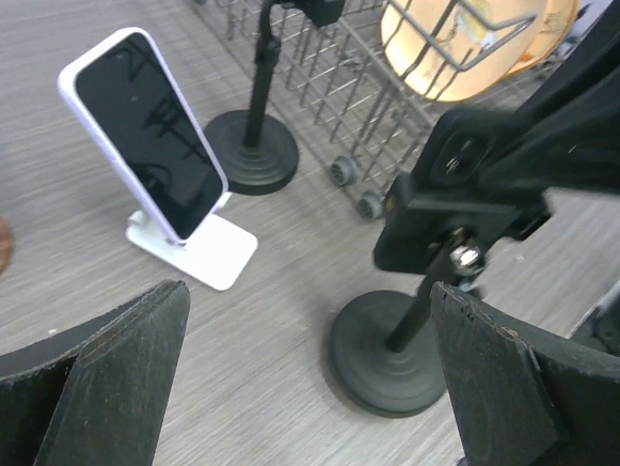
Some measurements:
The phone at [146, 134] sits 0.292 m from the camera.
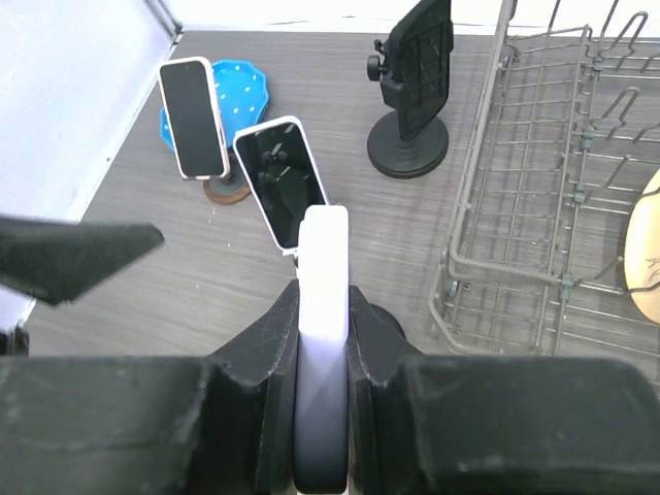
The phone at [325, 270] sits 0.100 m from the camera.
